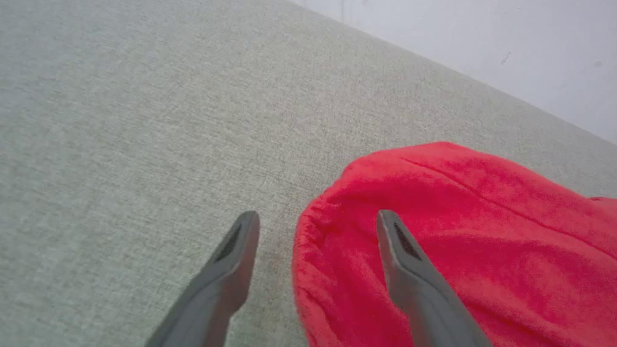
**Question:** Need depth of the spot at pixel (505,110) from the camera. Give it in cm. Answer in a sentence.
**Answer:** The spot at pixel (505,110) is at a depth of 27.9 cm.

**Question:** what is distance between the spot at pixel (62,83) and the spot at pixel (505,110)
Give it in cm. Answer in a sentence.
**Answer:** A straight line from the spot at pixel (62,83) to the spot at pixel (505,110) would be 34.2 cm long.

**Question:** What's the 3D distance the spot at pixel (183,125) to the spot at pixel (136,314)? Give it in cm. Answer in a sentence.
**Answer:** The spot at pixel (183,125) and the spot at pixel (136,314) sit about 9.3 cm from each other.

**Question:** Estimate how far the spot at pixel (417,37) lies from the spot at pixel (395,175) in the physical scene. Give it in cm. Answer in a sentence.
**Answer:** The straight-line distance between the spot at pixel (395,175) and the spot at pixel (417,37) is 42.2 cm.

